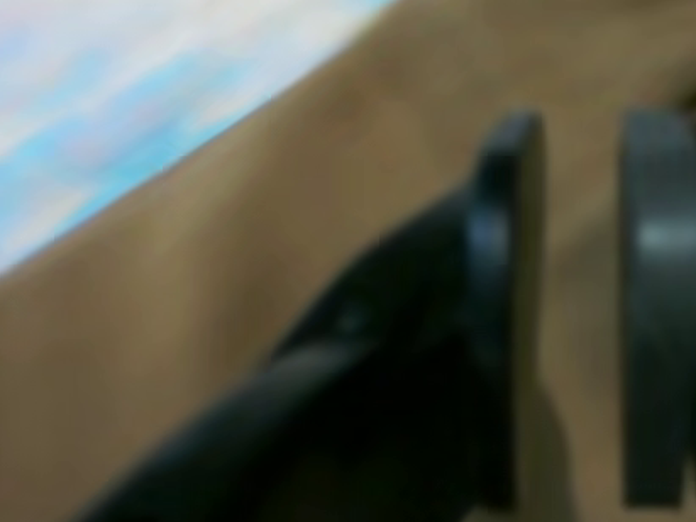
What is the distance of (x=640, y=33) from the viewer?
0.876 feet

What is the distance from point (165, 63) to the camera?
0.26m

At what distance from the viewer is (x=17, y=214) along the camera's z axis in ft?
0.78

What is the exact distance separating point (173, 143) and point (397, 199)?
0.06 m

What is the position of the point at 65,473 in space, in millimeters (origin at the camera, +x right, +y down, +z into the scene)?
(-56, 44, 218)

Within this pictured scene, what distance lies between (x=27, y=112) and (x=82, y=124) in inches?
0.46

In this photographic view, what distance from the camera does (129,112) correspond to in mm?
252

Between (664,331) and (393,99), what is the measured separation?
17.3 cm

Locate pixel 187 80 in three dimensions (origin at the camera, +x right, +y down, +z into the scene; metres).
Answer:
(-0.039, -0.047, 0.258)

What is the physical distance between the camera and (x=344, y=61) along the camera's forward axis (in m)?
0.25

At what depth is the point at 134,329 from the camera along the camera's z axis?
0.23 m

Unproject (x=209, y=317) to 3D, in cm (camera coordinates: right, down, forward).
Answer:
(-3.0, 1.3, 23.1)

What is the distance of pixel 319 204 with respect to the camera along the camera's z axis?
0.24 m

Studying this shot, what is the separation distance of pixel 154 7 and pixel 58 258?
0.07 metres

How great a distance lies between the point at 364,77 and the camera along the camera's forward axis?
253 millimetres

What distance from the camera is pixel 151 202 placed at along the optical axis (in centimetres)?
23.8

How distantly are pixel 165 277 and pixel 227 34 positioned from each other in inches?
2.87
